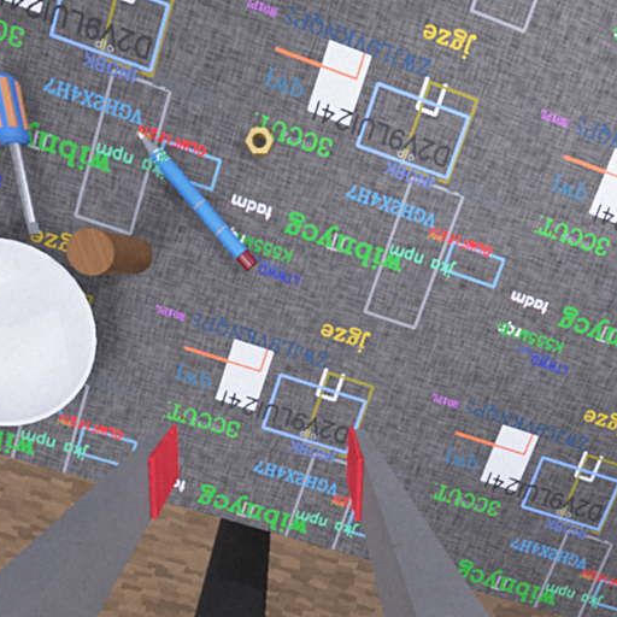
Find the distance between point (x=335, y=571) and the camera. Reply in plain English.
The z-distance from the camera to point (x=335, y=571) is 127.7 centimeters.
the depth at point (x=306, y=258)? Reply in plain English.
From where the picture was taken, point (x=306, y=258) is about 34.5 centimeters away.
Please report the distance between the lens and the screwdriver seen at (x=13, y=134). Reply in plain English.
By my estimate, the screwdriver seen at (x=13, y=134) is 30.4 centimeters from the camera.
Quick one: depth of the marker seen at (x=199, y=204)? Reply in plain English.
The distance from the camera to the marker seen at (x=199, y=204) is 32.4 centimeters.
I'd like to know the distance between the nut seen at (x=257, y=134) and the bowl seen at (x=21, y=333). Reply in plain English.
The Euclidean distance from the nut seen at (x=257, y=134) to the bowl seen at (x=21, y=333) measures 26.1 centimeters.
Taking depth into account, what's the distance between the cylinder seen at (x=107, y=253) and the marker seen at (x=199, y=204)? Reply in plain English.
The straight-line distance between the cylinder seen at (x=107, y=253) and the marker seen at (x=199, y=204) is 9.0 centimeters.
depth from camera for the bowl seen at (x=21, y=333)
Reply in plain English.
From the lens, the bowl seen at (x=21, y=333) is about 33.5 centimeters away.
